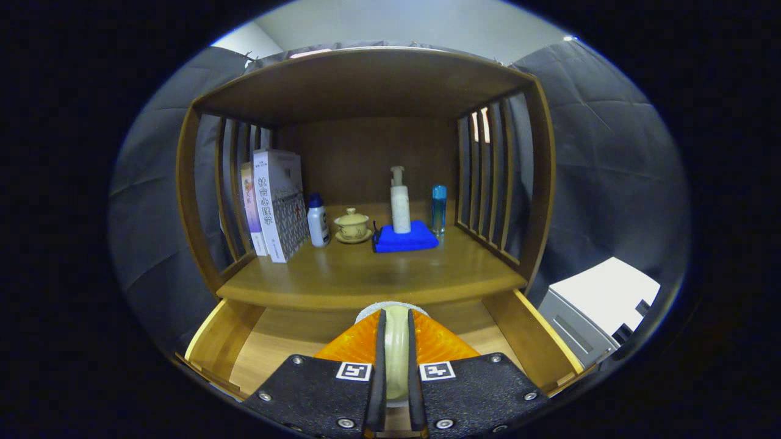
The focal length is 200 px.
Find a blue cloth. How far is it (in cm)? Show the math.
Pixel: (406, 239)
Endpoints: (376, 240), (431, 233)
Size in pixels = √((431 - 376)² + (240 - 233)²) = 55 px
Actual size ≈ 12.7 cm
Depth = focal length · actual size / size in pixels = 200 · 12.7 / 55 = 46.2 cm
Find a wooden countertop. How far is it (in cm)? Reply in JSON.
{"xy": [365, 278], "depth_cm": 31.1}
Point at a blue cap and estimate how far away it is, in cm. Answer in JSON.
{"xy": [316, 199], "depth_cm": 40.8}
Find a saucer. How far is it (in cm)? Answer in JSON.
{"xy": [353, 241], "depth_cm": 44.4}
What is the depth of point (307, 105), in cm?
31.4
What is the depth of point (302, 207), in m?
0.469
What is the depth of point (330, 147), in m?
0.479
